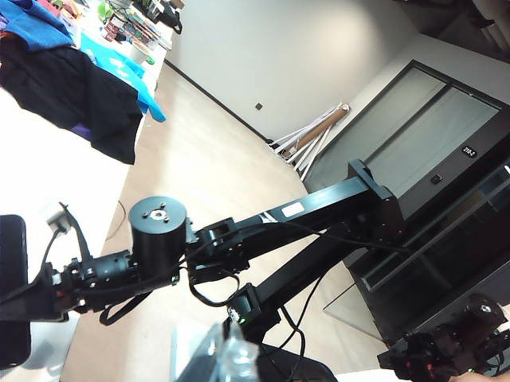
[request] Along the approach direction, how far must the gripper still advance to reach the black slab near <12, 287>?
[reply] 0.241 meters.
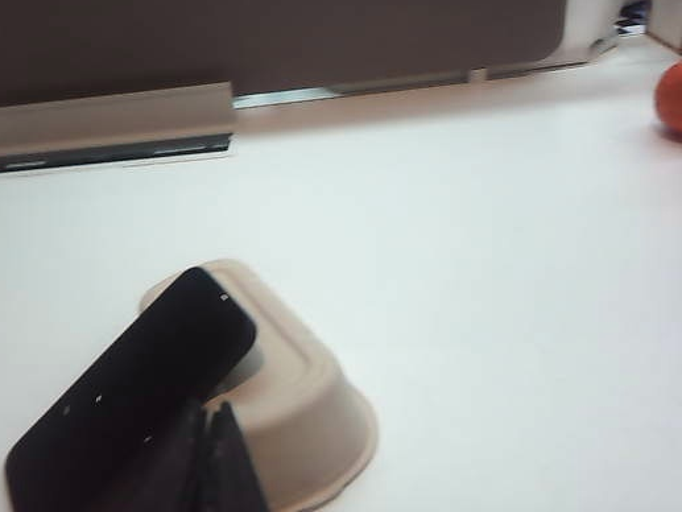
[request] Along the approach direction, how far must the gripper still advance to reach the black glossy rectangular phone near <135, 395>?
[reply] 0.152 meters.
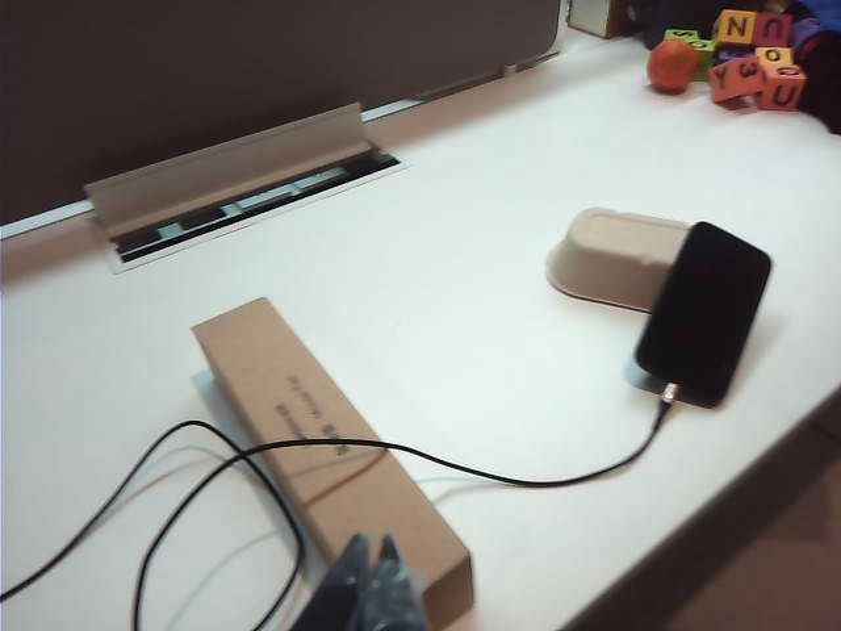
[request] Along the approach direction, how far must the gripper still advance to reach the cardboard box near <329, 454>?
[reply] 0.237 meters.
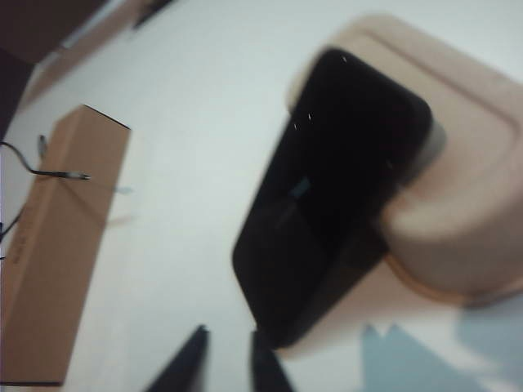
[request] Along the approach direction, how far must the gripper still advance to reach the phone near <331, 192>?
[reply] 0.086 meters.
